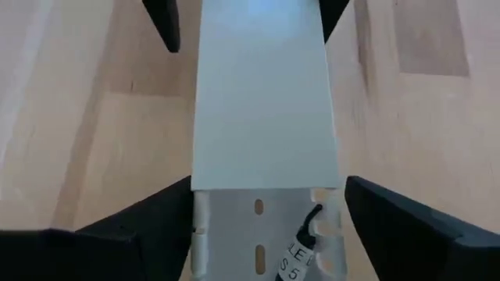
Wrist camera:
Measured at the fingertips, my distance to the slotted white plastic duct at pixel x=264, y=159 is 2.8 centimeters.
